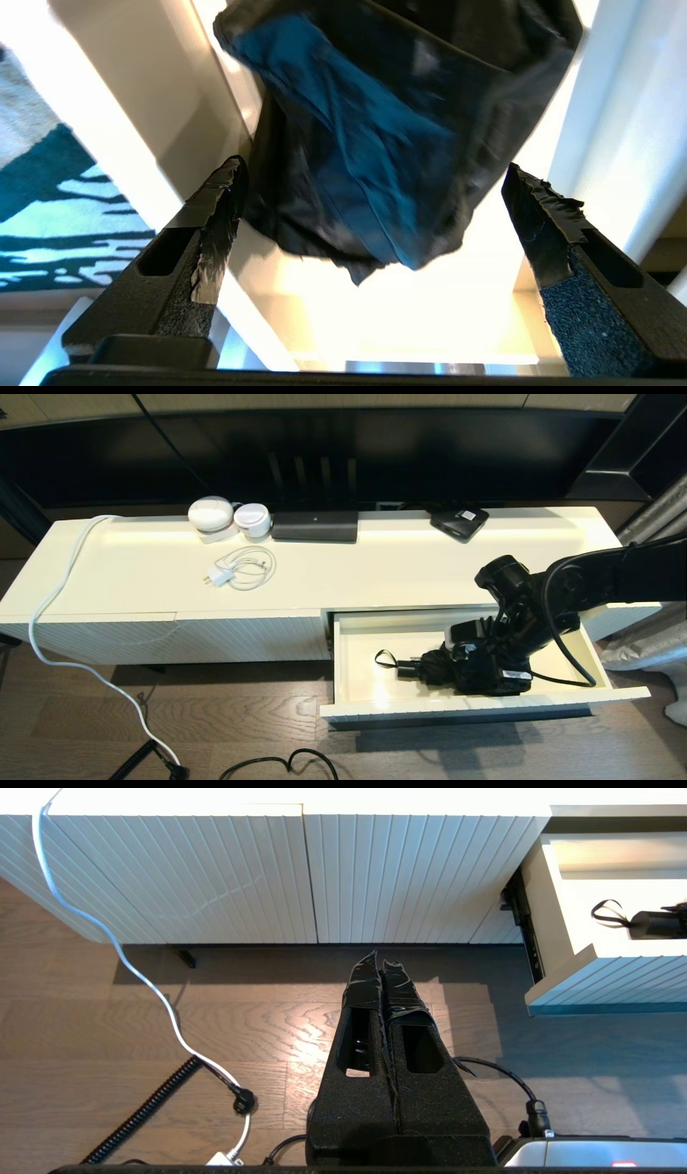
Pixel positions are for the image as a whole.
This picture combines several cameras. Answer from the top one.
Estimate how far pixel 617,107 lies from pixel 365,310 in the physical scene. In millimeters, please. 264 mm
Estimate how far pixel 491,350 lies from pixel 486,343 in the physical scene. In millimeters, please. 7 mm
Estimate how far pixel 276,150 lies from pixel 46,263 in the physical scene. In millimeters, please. 1099 mm
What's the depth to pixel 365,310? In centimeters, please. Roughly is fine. 35 cm
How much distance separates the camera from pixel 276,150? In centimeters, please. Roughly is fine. 14 cm
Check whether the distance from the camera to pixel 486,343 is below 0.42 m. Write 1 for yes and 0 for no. 1
